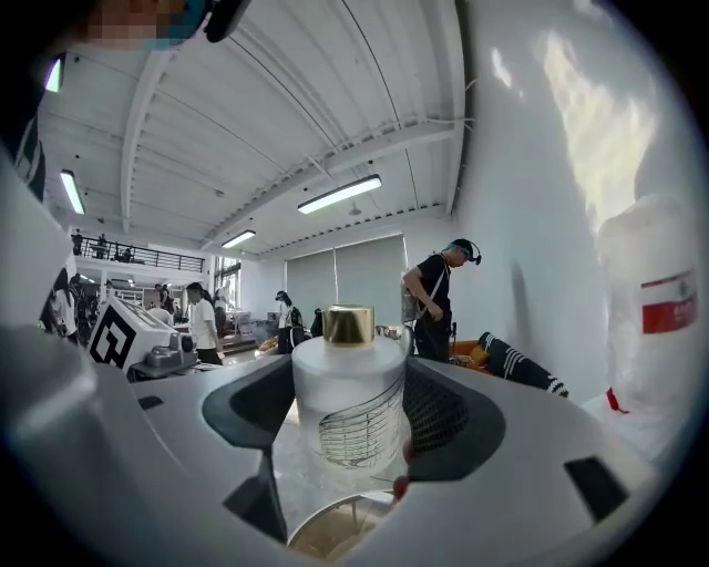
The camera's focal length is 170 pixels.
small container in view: Yes
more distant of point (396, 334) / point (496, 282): Point (396, 334)
